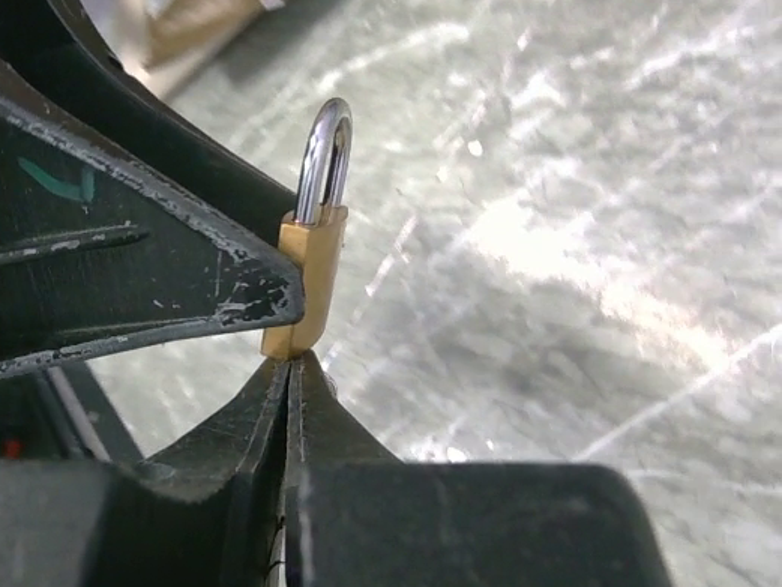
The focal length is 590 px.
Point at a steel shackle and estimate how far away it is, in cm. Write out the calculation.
Location: (329, 140)
Endpoints: (315, 223), (336, 97)
Apparent size = √((336 − 315)² + (223 − 97)²) = 128 px
True size ≈ 2.8 cm
Distance from the camera = focal length × true size / apparent size = 590 × 2.8 / 128 = 12.9 cm
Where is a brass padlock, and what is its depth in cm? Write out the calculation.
Location: (312, 230)
Endpoints: (287, 359), (337, 100)
Apparent size = √((337 − 287)² + (359 − 100)²) = 264 px
True size ≈ 5.8 cm
Distance from the camera = focal length × true size / apparent size = 590 × 5.8 / 264 = 13.0 cm
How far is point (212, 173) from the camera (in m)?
0.16
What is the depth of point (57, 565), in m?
0.03
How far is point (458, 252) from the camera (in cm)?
27.2
